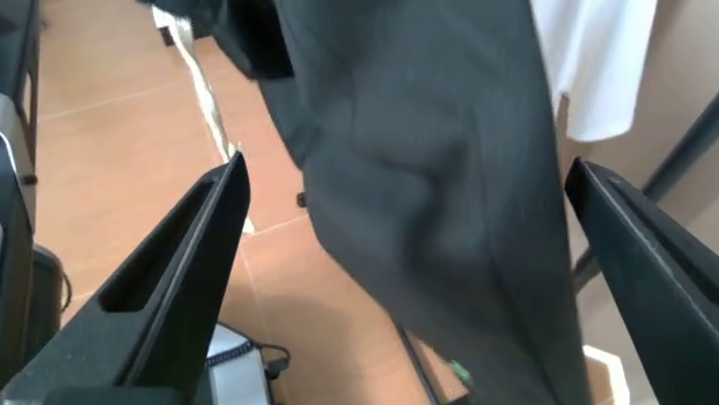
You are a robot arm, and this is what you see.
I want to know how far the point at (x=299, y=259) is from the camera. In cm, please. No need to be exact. about 129 cm
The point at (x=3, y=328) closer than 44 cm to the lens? yes
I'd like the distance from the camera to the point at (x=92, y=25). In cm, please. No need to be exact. about 197 cm
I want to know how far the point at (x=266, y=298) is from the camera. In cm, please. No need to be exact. about 122 cm
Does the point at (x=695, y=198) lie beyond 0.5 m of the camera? yes
